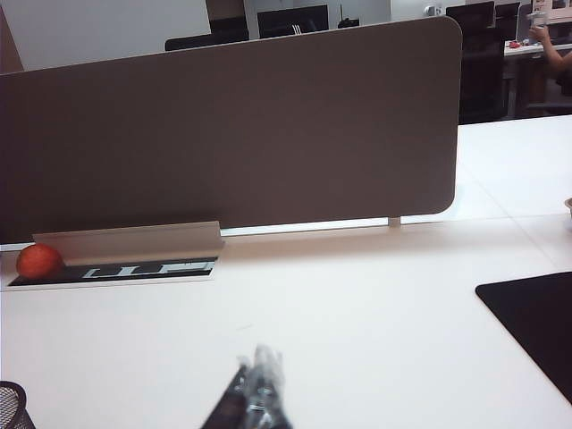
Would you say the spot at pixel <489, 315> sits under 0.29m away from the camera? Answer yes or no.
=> no
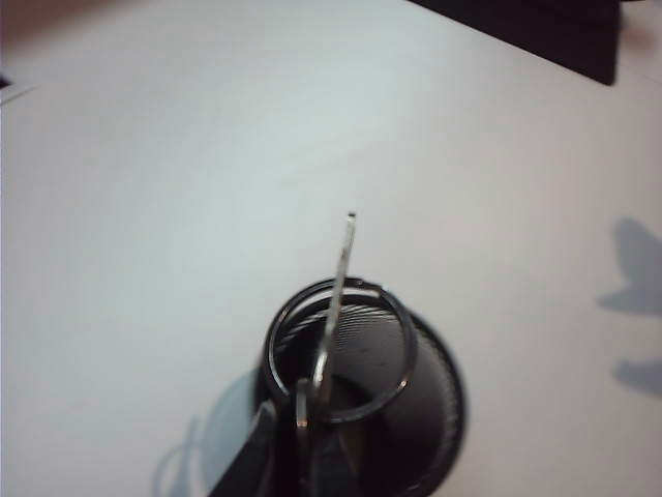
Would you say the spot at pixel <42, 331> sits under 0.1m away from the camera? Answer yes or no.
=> no
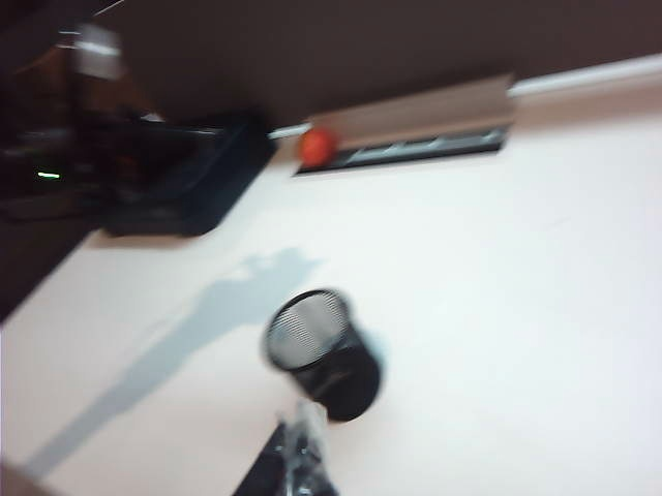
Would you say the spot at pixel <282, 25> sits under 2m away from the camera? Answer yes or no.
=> yes
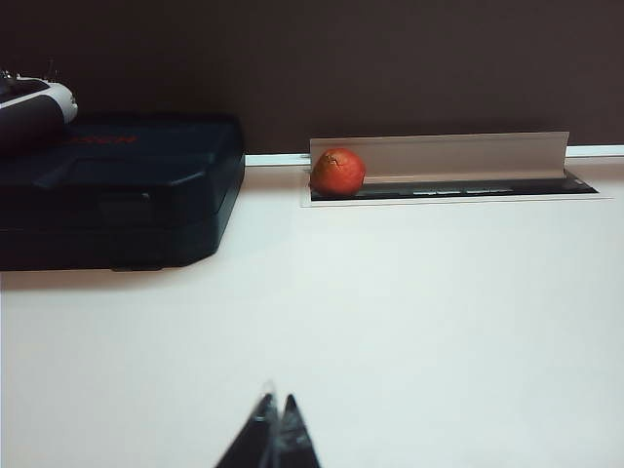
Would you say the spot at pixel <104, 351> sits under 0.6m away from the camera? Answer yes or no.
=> yes
